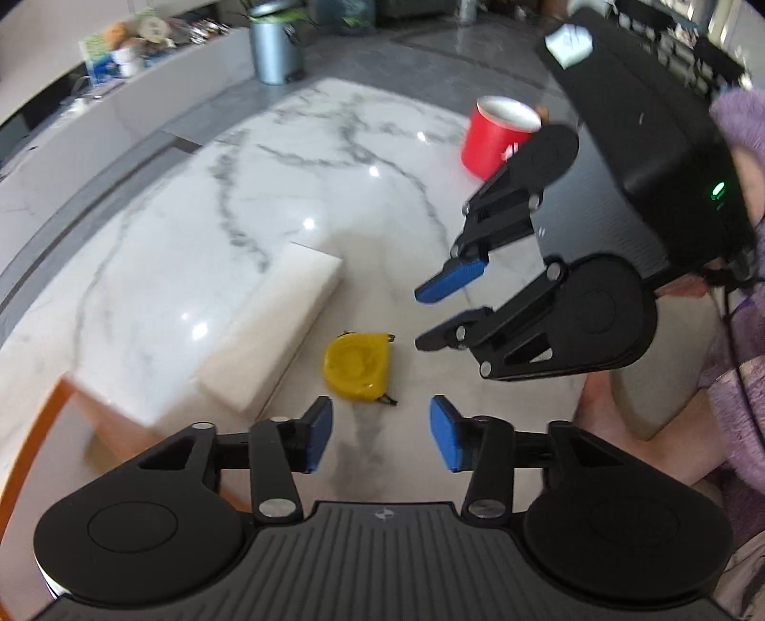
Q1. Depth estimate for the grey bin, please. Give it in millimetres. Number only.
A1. 1273

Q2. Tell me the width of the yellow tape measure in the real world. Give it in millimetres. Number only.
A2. 45

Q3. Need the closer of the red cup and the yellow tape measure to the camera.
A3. yellow tape measure

